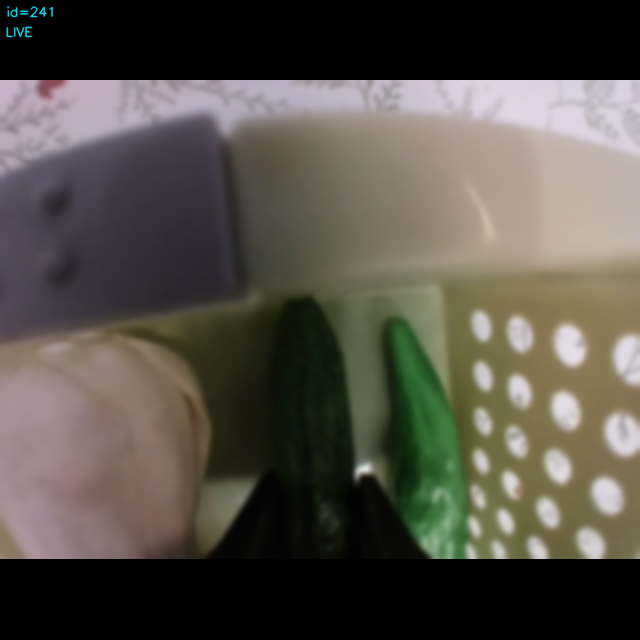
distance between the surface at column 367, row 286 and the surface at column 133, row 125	9.2 cm
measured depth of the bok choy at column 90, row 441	4.8 cm
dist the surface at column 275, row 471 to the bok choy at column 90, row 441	4.8 cm
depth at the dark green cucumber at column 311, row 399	7.9 cm
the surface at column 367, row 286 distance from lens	10.4 cm
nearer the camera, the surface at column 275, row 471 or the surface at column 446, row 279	The surface at column 275, row 471
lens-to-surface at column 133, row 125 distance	8.7 cm
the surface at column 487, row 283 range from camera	8.0 cm
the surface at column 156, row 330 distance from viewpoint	9.5 cm
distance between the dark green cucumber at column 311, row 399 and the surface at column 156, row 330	5.2 cm
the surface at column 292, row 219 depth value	9.8 cm
